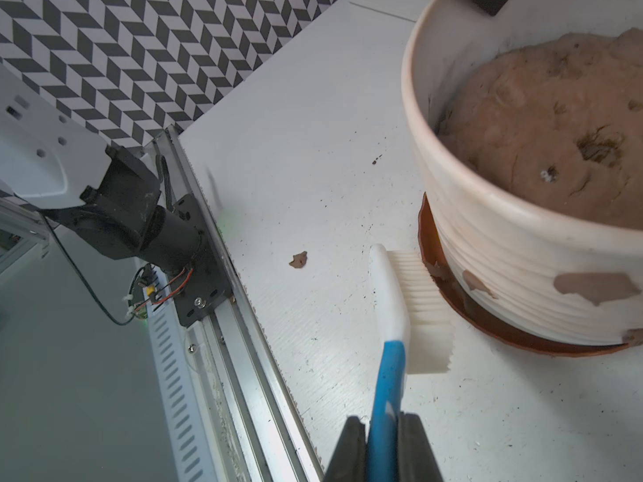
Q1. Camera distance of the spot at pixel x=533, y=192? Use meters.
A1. 0.136 m

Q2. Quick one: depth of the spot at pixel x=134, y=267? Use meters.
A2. 0.440 m

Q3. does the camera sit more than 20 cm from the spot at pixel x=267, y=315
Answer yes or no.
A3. yes

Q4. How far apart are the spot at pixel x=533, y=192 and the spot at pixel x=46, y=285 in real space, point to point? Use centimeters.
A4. 64.3 cm

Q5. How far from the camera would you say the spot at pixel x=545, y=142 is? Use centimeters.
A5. 14.4 cm

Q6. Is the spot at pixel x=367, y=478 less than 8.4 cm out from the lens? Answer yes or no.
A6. yes

